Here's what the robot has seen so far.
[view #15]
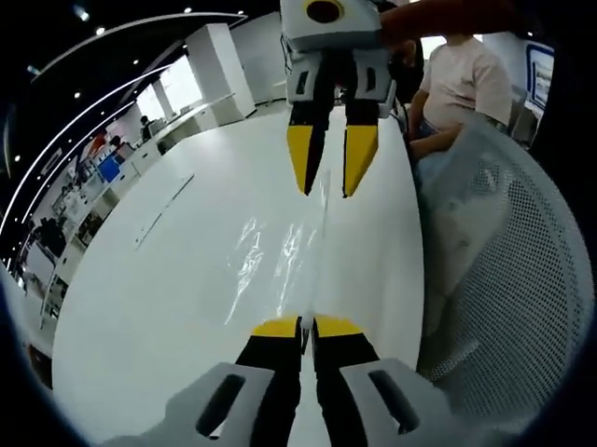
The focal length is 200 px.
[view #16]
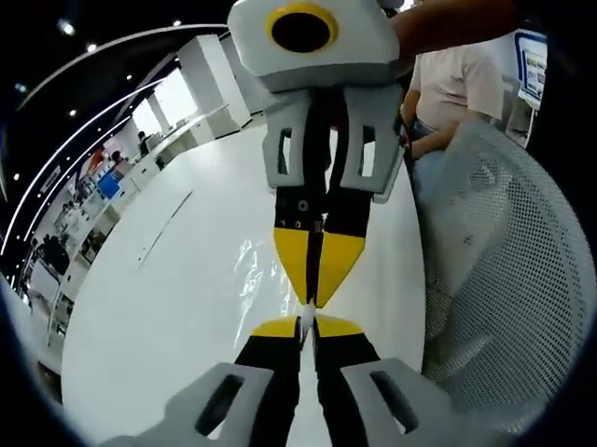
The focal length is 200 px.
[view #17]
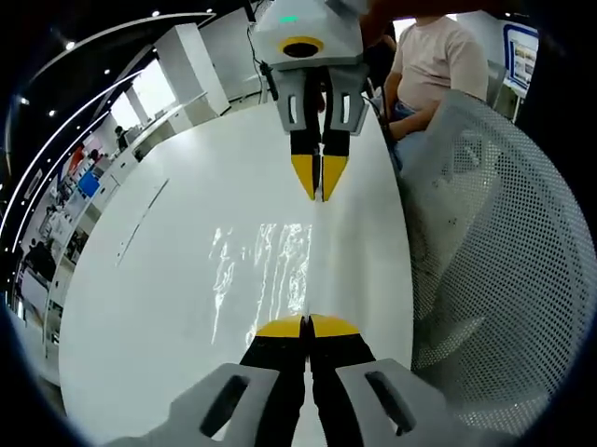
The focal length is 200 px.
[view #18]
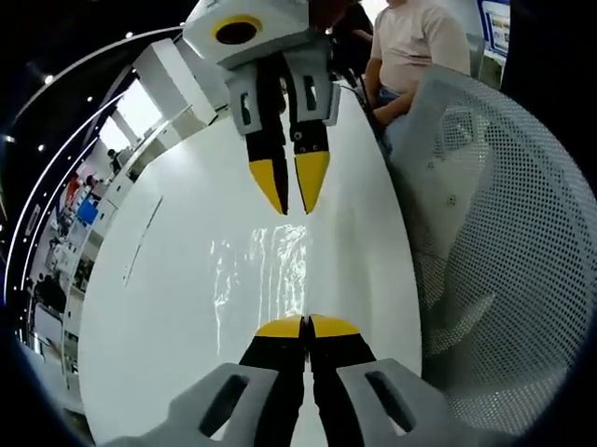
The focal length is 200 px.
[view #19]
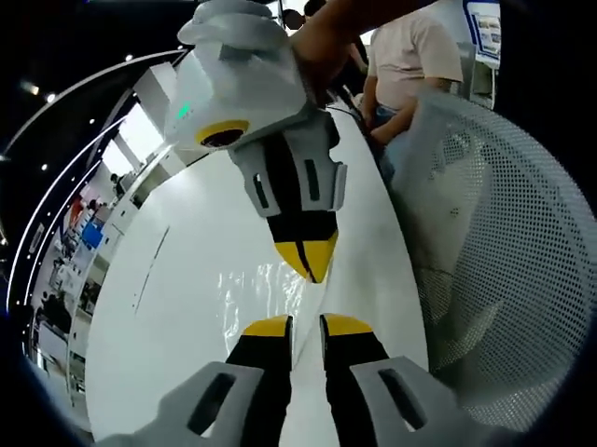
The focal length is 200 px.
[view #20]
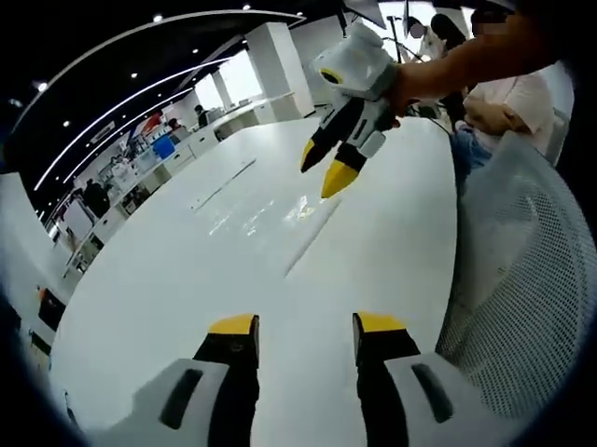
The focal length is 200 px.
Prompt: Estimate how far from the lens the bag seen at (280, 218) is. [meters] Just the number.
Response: 0.368

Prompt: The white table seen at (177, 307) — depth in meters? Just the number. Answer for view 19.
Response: 0.292

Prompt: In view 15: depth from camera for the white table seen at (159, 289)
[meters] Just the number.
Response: 0.271

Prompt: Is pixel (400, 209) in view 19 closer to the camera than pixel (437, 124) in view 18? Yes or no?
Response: No

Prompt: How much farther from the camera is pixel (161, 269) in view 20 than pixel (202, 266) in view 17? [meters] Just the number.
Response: 0.096

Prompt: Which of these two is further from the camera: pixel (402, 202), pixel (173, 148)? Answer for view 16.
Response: pixel (173, 148)

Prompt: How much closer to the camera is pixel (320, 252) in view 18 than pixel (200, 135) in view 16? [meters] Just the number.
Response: 2.462

